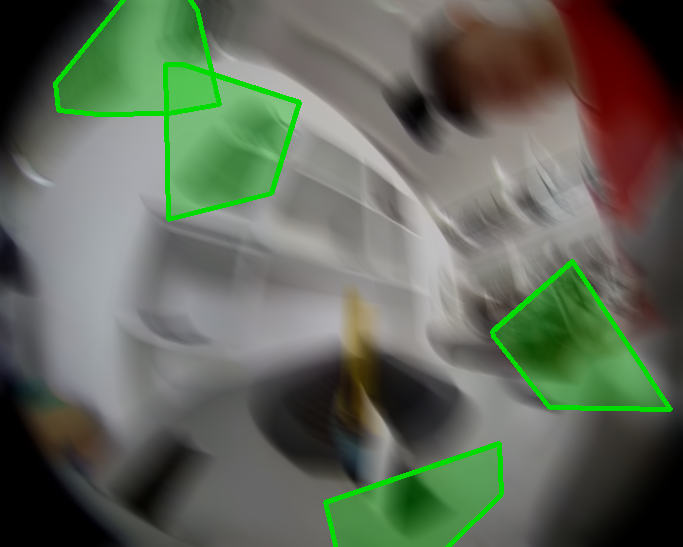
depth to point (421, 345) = 627 mm
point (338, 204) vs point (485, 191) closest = point (338, 204)
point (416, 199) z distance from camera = 1694 mm
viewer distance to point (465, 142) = 2676 mm
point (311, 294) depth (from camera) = 648 mm
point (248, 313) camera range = 489 mm
